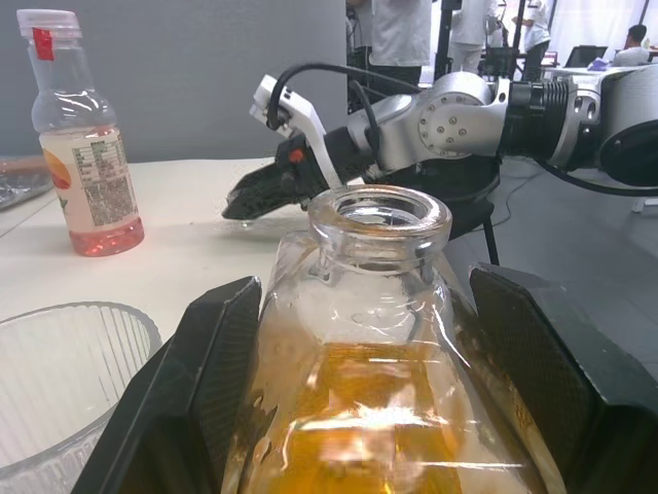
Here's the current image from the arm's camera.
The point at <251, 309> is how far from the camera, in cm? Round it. 9 centimetres
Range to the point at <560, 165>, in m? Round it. 0.30 metres
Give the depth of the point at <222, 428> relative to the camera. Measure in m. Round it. 0.06 metres
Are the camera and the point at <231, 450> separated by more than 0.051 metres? yes
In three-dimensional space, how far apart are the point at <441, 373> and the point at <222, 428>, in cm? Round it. 4 centimetres
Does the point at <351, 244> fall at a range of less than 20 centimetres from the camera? yes
